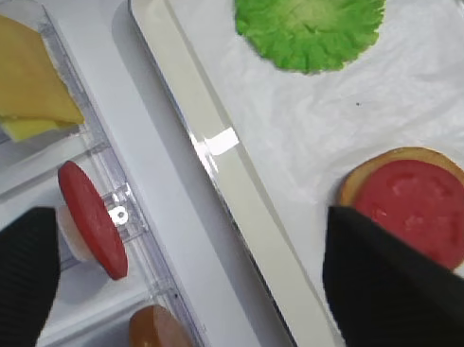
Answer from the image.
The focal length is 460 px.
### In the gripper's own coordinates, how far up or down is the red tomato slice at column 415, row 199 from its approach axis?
Down: 9.3 centimetres.

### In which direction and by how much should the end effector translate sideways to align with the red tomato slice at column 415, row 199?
Right: 15.8 centimetres.

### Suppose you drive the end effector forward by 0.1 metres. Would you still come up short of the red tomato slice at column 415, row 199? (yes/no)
Yes.

